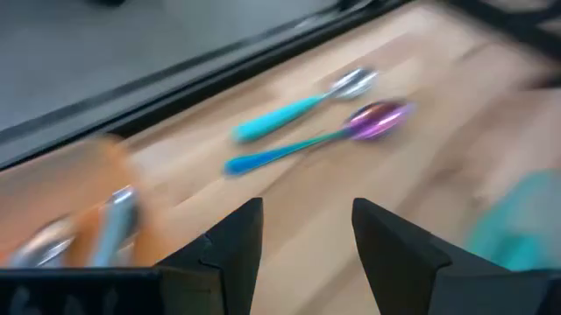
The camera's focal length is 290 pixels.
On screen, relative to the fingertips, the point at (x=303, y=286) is lower.
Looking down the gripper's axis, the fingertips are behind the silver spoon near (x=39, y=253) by 75 mm.
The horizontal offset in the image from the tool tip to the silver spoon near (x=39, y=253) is 191 mm to the left.
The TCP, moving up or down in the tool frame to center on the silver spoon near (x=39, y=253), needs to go 81 mm down.
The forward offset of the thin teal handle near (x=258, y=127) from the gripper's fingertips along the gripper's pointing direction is 191 mm.
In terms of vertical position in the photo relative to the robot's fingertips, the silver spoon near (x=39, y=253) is further down.
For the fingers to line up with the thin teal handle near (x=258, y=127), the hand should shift 37 mm to the left.
